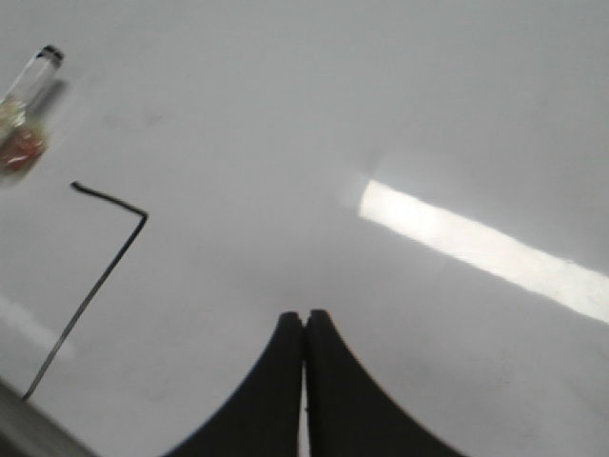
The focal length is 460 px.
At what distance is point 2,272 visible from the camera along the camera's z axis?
28.3cm

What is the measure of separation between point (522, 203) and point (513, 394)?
10.9 centimetres

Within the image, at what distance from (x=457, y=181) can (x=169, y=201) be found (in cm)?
17.8

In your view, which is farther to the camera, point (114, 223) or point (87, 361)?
point (114, 223)

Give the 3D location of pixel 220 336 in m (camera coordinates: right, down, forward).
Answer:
(-0.050, 0.066, 0.263)

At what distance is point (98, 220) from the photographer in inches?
11.44

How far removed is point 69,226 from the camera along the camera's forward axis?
29.1cm

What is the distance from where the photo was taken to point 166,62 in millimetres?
327

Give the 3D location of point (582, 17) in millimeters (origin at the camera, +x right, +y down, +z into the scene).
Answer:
(188, -138, 322)

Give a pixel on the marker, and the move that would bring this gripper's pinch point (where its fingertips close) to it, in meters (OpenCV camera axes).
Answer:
(24,109), offset (-0.191, -0.105, 0.198)

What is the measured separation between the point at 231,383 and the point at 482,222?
0.171 metres

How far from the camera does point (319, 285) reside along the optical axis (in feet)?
0.883

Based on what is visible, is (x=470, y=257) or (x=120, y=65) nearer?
(x=470, y=257)

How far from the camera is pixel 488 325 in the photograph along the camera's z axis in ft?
0.846

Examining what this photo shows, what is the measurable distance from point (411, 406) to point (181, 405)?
0.402 ft

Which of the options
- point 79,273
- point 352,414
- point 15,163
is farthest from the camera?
point 15,163

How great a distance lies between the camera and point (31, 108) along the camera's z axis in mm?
320

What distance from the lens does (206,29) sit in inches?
13.16
